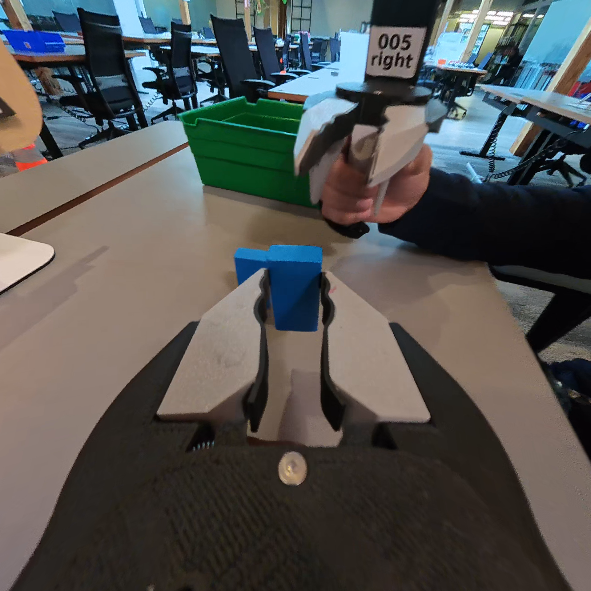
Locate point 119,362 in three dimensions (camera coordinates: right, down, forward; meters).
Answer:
(-0.142, 0.054, 0.200)

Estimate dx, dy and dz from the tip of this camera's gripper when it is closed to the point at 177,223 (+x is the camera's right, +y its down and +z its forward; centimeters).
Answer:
(-16.6, -8.7, 19.7)

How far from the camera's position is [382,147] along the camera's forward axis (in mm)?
123

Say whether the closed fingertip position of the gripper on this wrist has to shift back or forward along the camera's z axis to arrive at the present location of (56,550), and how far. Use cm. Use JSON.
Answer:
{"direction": "back", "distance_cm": 11.0}

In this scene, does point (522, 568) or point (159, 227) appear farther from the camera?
point (159, 227)

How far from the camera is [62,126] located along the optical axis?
3056 mm

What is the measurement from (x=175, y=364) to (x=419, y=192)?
0.256 meters

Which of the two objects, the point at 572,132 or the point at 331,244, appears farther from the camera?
the point at 572,132

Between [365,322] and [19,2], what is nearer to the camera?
[365,322]

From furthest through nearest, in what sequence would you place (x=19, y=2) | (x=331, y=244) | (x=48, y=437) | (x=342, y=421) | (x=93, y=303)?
(x=19, y=2)
(x=331, y=244)
(x=93, y=303)
(x=48, y=437)
(x=342, y=421)

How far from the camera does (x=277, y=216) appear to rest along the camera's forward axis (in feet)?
1.257

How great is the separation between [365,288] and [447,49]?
7.220 meters

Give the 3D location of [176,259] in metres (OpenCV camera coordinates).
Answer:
(-0.141, -0.042, 0.294)

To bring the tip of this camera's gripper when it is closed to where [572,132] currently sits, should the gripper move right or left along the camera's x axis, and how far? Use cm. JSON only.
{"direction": "right", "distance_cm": 176.1}

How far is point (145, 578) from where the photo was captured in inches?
1.47

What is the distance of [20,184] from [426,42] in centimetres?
58.1

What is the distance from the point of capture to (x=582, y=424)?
266 millimetres

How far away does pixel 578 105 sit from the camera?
1756 mm

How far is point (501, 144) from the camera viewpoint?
11.917ft

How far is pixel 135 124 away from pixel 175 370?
3938 millimetres

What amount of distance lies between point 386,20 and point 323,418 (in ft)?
0.956

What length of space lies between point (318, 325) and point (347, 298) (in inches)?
5.31

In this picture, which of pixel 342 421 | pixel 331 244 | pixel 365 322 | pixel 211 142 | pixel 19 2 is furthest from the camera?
pixel 19 2

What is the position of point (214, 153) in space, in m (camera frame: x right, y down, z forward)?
(-0.128, -0.223, 0.389)

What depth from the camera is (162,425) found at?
2.42 inches

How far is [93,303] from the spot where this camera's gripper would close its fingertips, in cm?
21.6

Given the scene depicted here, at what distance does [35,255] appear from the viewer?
277 mm
